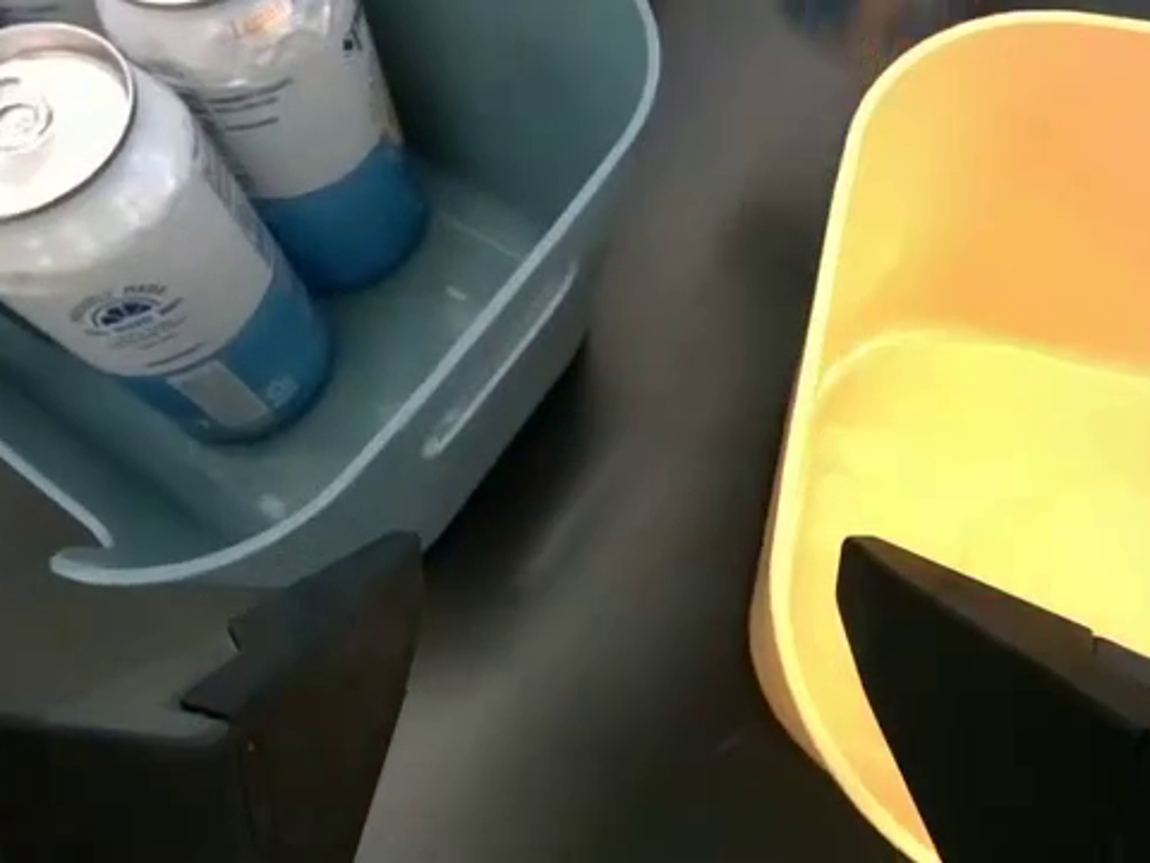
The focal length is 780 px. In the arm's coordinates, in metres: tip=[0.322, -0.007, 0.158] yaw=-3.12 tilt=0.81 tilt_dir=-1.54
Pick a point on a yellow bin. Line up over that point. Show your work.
Yellow bin: at (1057, 430)
Going straight down, the gripper lands at: (599, 712)
Gap right in the picture ≈ 0.157 m
Gap up in the picture ≈ 0.089 m
Picture right, in the arm's axes = (cos(yaw), sin(yaw)) = (cos(-3.12), sin(-3.12)) = (-1.000, -0.022)
Picture up, in the arm's axes = (-sin(yaw), cos(yaw)) = (0.022, -1.000)
Move = gap right * picture right + gap up * picture up = 0.157 * (-1.000, -0.022) + 0.089 * (0.022, -1.000) = (-0.155, -0.092) m
Goal = tip + move = (0.322, -0.007) + (-0.155, -0.092) = (0.167, -0.099) m
Distance to move = sqrt((-0.155)^2 + (-0.092)^2) = 0.180 m
Lined up already (within 0.02 m)? 0.180 >= 0.02, so no
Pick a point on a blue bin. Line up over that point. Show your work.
Blue bin: at (523, 80)
Going straight down, the gripper lands at: (599, 712)
Gap right in the picture ≈ -0.023 m
Gap up in the picture ≈ 0.169 m
Picture right, in the arm's axes = (cos(yaw), sin(yaw)) = (cos(-3.12), sin(-3.12)) = (-1.000, -0.022)
Picture up, in the arm's axes = (-sin(yaw), cos(yaw)) = (0.022, -1.000)
Move = gap right * picture right + gap up * picture up = -0.023 * (-1.000, -0.022) + 0.169 * (0.022, -1.000) = (0.027, -0.168) m
Goal = tip + move = (0.322, -0.007) + (0.027, -0.168) = (0.349, -0.175) m
Distance to move = sqrt(0.027^2 + (-0.168)^2) = 0.170 m
Lined up already (within 0.02 m)? 0.170 >= 0.02, so no
